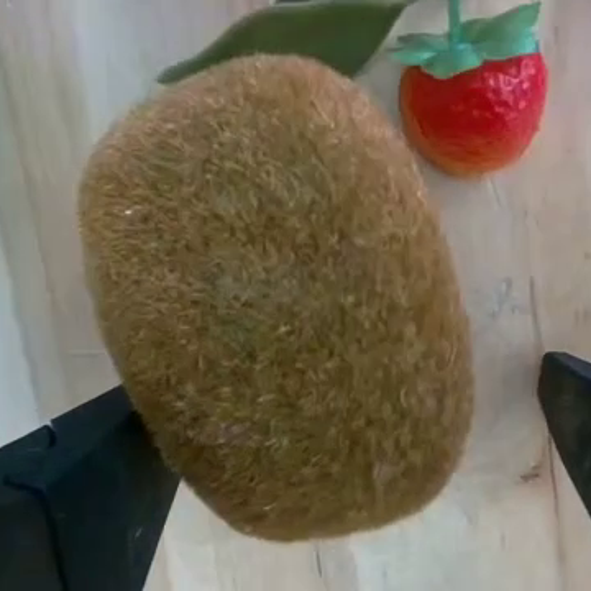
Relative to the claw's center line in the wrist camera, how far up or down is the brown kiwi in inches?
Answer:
1.2 inches up
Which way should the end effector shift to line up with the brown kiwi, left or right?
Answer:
left
